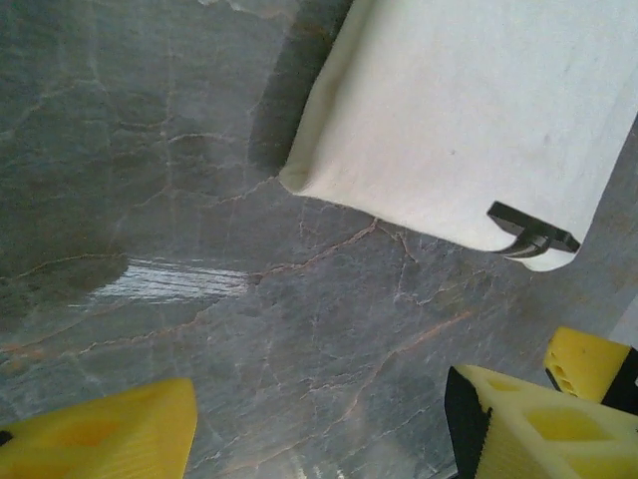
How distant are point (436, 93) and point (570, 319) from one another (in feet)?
1.357

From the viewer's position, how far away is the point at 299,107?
116 mm

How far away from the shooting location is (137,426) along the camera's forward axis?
2.68 inches

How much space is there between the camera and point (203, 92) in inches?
3.82

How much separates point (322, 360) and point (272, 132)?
0.111 meters

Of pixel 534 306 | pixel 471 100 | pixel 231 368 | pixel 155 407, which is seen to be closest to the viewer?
pixel 155 407

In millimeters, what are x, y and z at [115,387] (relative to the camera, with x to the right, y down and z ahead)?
(-62, 46, 121)

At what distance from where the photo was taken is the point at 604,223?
34.1 centimetres

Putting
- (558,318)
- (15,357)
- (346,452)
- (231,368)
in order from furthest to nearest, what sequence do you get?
(558,318) > (346,452) > (231,368) > (15,357)

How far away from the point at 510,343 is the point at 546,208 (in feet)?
0.633

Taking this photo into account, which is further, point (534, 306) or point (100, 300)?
point (534, 306)

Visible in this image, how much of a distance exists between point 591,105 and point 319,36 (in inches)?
5.57

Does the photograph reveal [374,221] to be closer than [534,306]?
Yes

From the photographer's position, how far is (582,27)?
149 mm

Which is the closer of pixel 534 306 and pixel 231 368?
pixel 231 368

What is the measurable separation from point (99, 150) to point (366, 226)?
9.8 cm

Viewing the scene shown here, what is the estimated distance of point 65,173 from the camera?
0.088m

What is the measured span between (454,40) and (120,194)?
10.2 centimetres

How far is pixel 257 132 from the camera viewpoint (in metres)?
0.111

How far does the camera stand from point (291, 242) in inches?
5.40

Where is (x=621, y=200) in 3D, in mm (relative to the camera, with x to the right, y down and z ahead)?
(271, -36, 342)

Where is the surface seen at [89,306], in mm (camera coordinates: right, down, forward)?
(-60, 18, 105)

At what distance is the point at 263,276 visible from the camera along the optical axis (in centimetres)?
13.7
